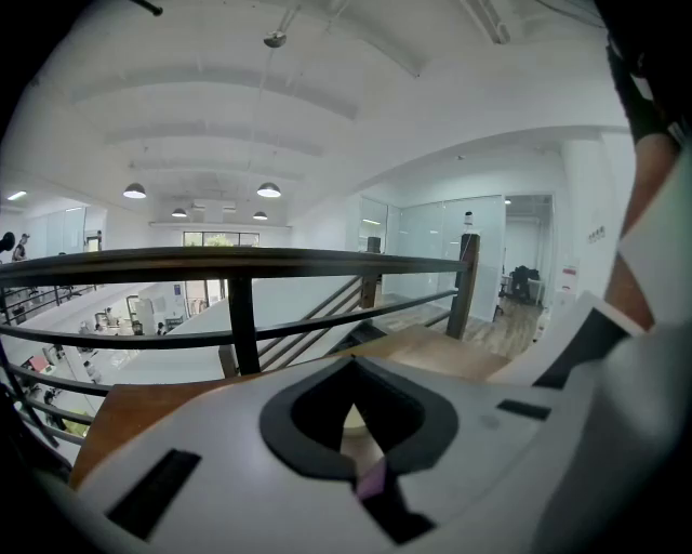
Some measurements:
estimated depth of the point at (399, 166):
1.8 meters
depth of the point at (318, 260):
0.4 meters
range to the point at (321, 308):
2.1 meters
